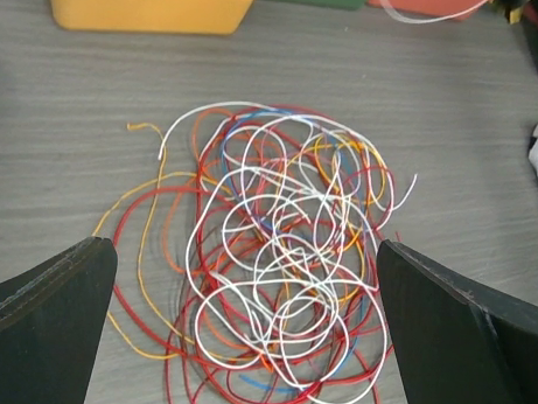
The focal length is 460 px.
the yellow bin at pixel (84, 5) L-R distance from jaws = Left 0.14 meters.
the yellow bin at pixel (84, 5) camera depth = 0.38 meters.
